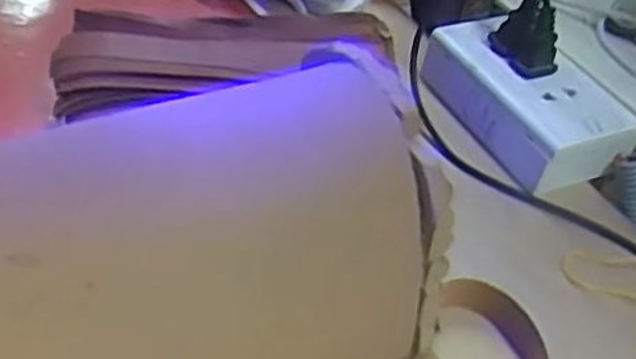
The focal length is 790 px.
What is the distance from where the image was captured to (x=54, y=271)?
0.243 meters

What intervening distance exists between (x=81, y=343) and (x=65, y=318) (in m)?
0.010

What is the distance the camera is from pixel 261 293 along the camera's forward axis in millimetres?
281

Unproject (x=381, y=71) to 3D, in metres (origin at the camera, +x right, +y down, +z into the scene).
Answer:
(0.026, -0.044, 0.322)

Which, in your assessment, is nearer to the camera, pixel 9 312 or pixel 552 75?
pixel 9 312

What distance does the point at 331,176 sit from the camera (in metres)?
0.293

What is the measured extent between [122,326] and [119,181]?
0.047 metres

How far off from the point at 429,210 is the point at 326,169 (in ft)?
0.141

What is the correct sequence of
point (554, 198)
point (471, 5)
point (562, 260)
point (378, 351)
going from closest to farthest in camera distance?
point (378, 351)
point (562, 260)
point (554, 198)
point (471, 5)

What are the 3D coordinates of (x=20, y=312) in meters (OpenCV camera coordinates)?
(-0.090, 0.040, 0.235)

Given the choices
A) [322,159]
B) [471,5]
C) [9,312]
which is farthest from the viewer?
[471,5]

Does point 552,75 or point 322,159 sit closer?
point 322,159

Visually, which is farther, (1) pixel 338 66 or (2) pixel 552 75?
(2) pixel 552 75

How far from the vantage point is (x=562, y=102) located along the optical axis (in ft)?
1.524

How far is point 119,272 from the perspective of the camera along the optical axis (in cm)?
25.3

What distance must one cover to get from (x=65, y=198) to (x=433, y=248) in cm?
14.0

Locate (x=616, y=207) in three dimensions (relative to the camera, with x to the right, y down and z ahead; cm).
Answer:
(17.2, 1.6, 46.5)

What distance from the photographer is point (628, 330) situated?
1.269 ft

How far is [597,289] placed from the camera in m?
0.404

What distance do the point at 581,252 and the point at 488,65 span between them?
13.0 centimetres

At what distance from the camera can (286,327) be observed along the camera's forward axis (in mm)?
292

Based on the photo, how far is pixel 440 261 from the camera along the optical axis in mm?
314
